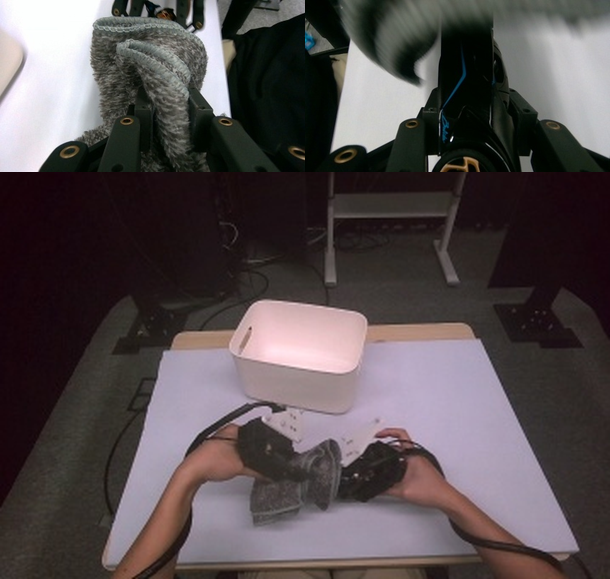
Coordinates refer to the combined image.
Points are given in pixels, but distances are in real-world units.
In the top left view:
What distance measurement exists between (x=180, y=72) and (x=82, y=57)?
0.607 ft

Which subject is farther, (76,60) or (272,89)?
(272,89)

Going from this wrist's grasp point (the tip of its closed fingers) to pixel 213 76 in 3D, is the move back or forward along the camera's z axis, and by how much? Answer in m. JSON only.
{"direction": "forward", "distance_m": 0.115}

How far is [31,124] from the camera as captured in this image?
192 mm

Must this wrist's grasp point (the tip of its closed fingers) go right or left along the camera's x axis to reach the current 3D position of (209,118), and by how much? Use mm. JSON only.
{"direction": "right", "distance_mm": 17}

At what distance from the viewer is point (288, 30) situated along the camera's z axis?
32.2cm

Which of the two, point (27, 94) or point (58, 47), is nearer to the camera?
point (27, 94)

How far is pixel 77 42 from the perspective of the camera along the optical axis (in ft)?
0.756

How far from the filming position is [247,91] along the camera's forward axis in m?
0.286

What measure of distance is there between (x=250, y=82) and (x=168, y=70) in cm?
27.2

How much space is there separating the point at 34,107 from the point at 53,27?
12.1cm

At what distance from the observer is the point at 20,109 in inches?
7.75

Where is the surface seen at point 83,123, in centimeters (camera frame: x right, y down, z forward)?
(-8.7, 4.8, 19.7)

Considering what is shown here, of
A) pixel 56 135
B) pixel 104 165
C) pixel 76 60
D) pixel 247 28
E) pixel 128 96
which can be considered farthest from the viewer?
pixel 247 28

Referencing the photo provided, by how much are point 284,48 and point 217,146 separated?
33.9 centimetres

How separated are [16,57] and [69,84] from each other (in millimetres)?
75

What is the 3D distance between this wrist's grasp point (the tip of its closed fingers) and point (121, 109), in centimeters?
3.5

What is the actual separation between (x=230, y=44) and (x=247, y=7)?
0.139 metres

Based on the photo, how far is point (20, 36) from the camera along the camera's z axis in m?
0.226

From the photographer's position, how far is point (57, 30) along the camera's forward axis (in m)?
0.233

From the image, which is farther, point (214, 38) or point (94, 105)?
point (214, 38)

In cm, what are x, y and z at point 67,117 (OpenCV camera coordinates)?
(-10.9, 4.1, 19.8)

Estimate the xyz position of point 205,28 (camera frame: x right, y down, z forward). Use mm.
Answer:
(87, -93, 253)

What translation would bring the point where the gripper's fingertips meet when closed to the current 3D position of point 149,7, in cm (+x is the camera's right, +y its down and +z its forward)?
(-1.4, -10.7, 8.3)

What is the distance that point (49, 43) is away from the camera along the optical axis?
226 millimetres

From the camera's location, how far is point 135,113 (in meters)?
0.076

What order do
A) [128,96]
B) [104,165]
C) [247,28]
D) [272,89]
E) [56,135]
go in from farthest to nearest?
[247,28]
[272,89]
[56,135]
[128,96]
[104,165]
